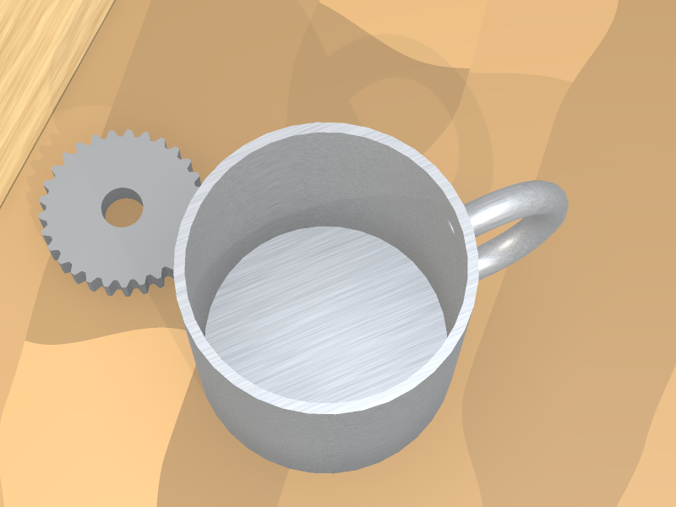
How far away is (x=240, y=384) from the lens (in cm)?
47.2

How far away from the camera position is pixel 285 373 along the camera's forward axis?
56.0cm

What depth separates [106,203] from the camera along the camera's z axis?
575 millimetres

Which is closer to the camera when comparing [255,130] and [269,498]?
[269,498]

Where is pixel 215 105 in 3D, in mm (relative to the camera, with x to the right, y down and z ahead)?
(-41, -50, 591)

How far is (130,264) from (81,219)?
0.022 metres

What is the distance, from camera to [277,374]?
0.560 meters

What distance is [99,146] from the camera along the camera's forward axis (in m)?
0.575

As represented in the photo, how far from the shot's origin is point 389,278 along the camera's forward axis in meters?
0.570

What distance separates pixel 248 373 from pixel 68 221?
7.6cm

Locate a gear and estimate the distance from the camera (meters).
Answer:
(106, 184), 0.571 meters

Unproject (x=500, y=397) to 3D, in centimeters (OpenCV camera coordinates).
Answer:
(5.2, 4.6, 56.2)

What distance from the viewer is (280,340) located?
56.3 cm

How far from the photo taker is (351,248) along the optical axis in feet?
1.878

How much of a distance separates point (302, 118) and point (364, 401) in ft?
0.482

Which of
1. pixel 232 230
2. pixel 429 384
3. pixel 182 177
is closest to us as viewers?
pixel 429 384

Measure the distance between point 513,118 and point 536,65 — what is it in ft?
0.069

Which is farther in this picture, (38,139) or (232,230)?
(38,139)
